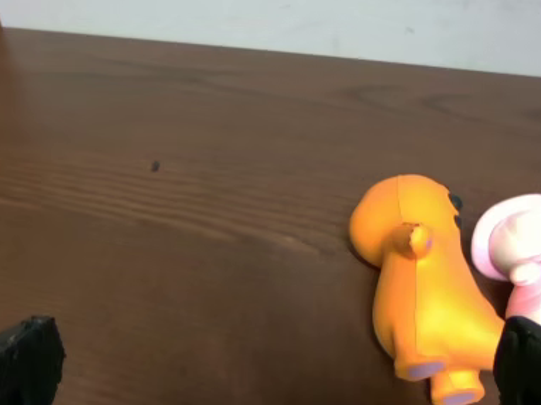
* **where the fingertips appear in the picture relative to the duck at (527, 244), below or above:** Below.
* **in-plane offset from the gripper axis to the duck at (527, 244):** Right by 6.2 in / down by 3.4 in.
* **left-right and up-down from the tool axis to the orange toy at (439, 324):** Right by 3.2 in / down by 3.5 in.
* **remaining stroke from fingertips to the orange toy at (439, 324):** 3.9 in.
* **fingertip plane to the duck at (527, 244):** 6.4 in.
